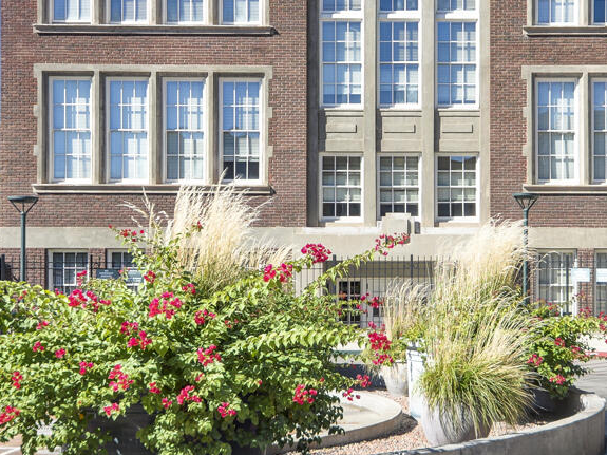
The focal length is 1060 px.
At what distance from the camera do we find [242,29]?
106 feet

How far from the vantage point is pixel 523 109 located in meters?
31.4

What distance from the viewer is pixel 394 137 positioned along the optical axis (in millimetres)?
32347

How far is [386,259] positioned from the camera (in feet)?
102

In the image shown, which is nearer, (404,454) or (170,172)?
(404,454)

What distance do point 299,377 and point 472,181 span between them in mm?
26164

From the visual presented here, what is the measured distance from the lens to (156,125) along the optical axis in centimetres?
3252

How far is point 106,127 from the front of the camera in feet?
108

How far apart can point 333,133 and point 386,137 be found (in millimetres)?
1646

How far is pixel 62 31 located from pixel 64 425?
27.4 meters

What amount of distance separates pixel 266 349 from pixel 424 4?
2668 centimetres

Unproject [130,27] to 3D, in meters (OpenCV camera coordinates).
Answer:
(-5.00, -5.85, 32.41)

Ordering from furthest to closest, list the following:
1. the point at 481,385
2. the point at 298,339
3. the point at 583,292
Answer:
the point at 583,292, the point at 481,385, the point at 298,339

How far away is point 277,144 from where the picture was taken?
106ft

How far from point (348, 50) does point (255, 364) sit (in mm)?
26650

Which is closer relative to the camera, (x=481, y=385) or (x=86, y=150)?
(x=481, y=385)

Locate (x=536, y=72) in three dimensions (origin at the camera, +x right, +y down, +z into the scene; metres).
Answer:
(7.00, -4.66, 31.37)

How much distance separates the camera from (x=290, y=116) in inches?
1267

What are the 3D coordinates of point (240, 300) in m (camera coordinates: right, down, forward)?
(-0.41, 0.49, 7.14)

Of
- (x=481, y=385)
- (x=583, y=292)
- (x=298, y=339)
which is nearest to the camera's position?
(x=298, y=339)

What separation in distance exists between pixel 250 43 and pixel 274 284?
25.6m

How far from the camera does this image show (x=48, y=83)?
33.0 meters

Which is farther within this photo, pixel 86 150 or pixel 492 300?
pixel 86 150
